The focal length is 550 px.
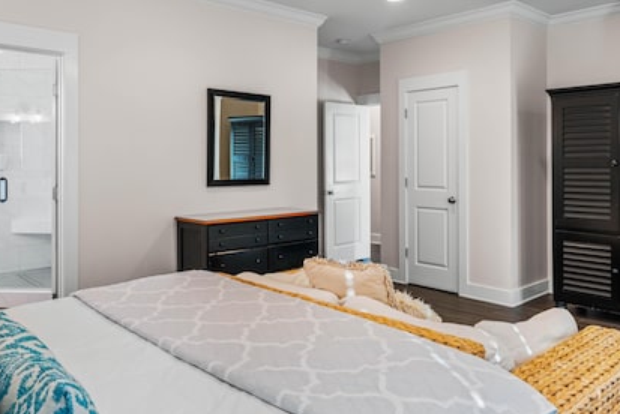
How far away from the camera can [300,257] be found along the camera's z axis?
14.6 ft

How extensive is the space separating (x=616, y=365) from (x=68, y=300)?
2101 millimetres

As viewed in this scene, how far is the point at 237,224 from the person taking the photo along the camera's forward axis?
157 inches

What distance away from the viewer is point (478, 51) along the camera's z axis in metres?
4.90

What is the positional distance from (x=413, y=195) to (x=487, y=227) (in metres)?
0.84

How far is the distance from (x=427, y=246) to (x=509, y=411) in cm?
416

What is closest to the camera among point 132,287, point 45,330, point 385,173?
point 45,330

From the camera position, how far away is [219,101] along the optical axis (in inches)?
169

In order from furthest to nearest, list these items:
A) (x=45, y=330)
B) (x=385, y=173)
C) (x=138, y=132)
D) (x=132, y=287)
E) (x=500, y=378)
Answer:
(x=385, y=173) > (x=138, y=132) > (x=132, y=287) > (x=45, y=330) > (x=500, y=378)

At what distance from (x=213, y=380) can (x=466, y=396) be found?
2.20 feet

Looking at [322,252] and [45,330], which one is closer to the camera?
[45,330]

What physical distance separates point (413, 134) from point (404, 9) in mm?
1269

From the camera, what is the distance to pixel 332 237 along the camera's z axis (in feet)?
20.7

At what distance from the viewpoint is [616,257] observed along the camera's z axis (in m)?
4.31

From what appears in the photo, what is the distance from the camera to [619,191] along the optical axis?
424 cm

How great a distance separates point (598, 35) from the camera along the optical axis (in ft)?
15.9

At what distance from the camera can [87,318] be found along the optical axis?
210cm

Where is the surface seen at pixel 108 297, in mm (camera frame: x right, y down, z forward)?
(-846, 378, 2300)

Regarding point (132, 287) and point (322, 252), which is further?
point (322, 252)

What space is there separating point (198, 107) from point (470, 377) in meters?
3.25

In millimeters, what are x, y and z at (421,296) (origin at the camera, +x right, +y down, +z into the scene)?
(1031, 822, 5211)

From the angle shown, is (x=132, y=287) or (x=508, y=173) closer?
(x=132, y=287)

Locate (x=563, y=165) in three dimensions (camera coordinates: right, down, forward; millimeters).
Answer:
(2070, -345, 4523)
